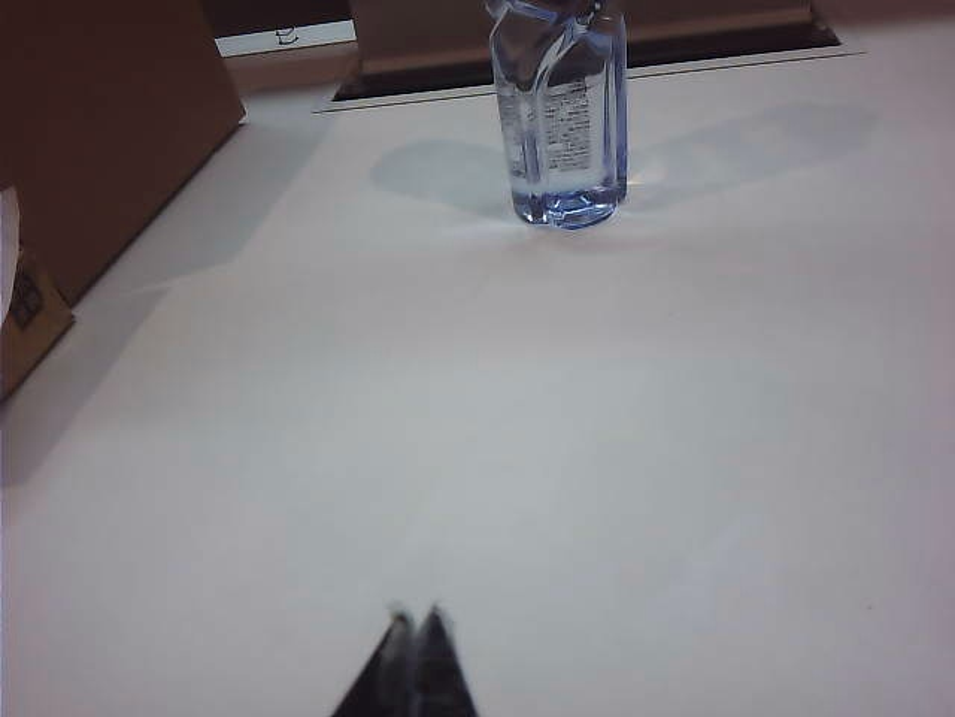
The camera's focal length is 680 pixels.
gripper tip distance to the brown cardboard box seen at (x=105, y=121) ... 15.9 inches
